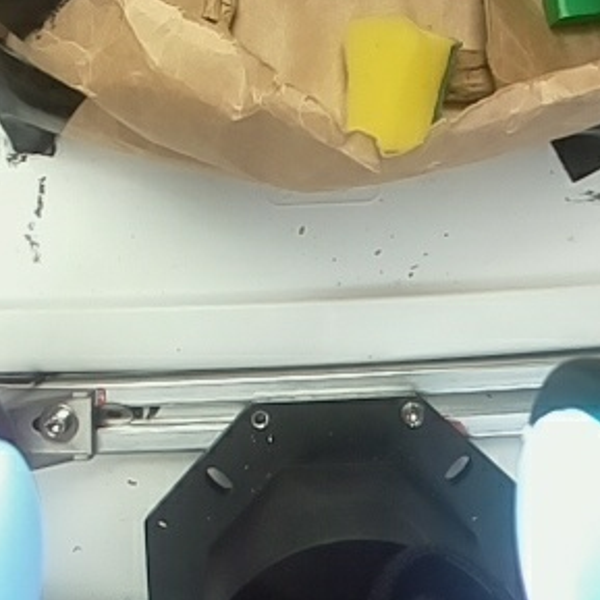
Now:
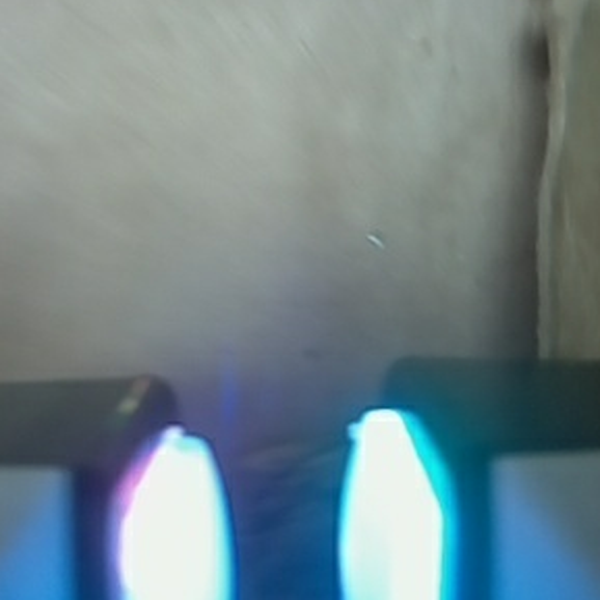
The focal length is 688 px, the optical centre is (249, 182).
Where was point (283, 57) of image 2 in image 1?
out of view
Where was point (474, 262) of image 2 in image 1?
[462, 34]
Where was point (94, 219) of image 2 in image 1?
[339, 26]
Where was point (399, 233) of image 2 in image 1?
[437, 26]
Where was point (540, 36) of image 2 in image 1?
out of view
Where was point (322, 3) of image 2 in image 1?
out of view
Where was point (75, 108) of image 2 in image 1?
out of view
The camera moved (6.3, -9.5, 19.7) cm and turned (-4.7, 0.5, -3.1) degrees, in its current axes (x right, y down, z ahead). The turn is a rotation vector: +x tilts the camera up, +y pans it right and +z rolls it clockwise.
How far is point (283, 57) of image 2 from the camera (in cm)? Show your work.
In image 1: out of view, so can't triangulate
Depth by eye ≈ 9.6 cm
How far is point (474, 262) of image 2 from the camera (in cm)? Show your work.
In image 1: (462, 34)
Lens distortion: small
Corrected for the turn = (462, 34) rotated by (4.7, -0.5, 3.1) degrees = (469, -14)
Parallax in y = -14 - 262 = -276 px
Pixels from centre = -14 - 182 = -196 px
Depth = (focal length · move down - pixels from centre · move ahead) / parallax = (688 · (-9.5) - (-196) · 19.7) / (-276) = (-6536 - (-3861.2)) / (-276) = -2674.8 / (-276) = 9.7 cm
